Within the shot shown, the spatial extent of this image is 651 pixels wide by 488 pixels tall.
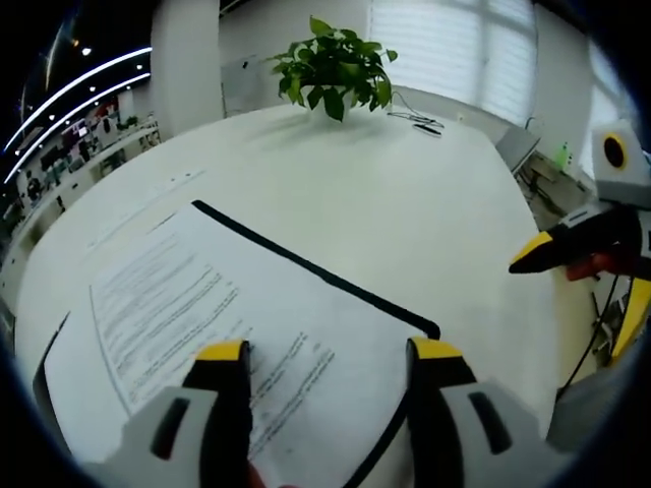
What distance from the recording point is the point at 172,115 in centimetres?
160.9

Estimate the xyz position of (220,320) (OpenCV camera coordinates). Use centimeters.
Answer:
(-7.5, 5.3, 12.9)

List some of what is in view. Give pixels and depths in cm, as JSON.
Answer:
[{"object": "page", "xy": [184, 306], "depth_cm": 13.4}]

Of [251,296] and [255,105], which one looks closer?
[251,296]

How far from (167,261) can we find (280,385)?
158mm

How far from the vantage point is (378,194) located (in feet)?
0.891

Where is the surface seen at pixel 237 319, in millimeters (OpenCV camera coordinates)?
(-62, 52, 131)

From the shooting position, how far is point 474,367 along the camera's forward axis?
4.31 inches

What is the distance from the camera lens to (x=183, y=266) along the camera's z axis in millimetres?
163

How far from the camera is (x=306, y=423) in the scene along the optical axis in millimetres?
85

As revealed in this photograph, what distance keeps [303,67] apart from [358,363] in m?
0.658

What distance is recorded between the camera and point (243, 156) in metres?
0.383

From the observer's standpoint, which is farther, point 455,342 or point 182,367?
point 455,342

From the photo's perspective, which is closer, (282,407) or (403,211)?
(282,407)

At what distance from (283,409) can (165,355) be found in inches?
3.59

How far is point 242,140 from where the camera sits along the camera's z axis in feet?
1.546

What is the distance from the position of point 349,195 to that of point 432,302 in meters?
0.167

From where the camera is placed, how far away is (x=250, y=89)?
2.305 metres
